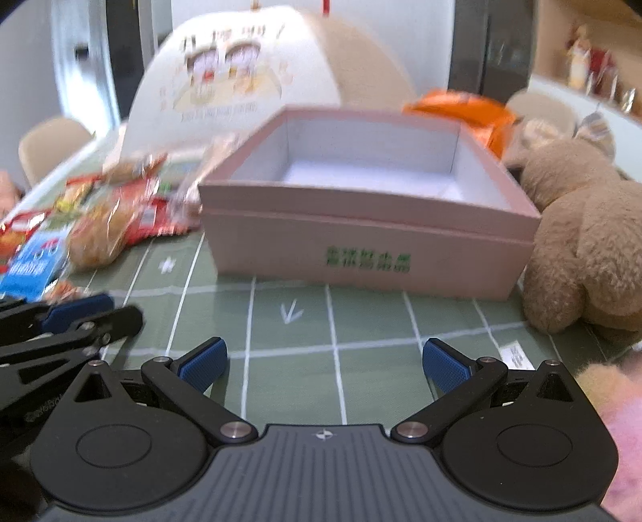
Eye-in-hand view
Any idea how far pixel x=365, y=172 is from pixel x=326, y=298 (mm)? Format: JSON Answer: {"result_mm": 176}
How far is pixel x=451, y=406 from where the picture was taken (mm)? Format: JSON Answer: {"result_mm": 63}
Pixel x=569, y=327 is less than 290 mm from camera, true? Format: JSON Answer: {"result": true}
